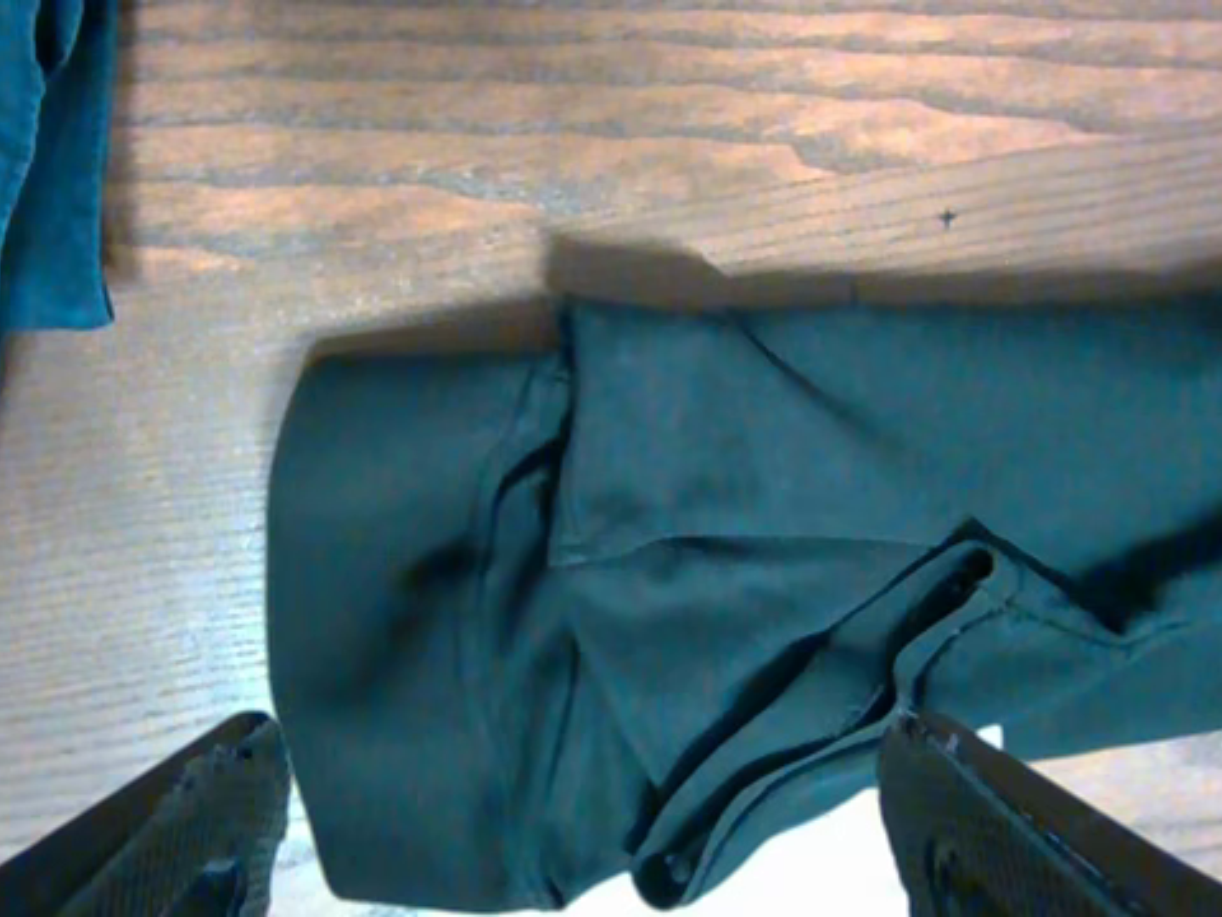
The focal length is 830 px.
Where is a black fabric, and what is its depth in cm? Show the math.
Location: (691, 538)
Edges: (827, 312), (841, 801)
Size in the image = √((841 − 827)² + (801 − 312)²) = 489 px
Physical size ≈ 16.0 cm
Distance = focal length × physical size / size in the image = 830 × 16.0 / 489 = 27.2 cm
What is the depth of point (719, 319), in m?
0.242
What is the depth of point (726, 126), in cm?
24.6
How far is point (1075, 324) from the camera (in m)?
0.262
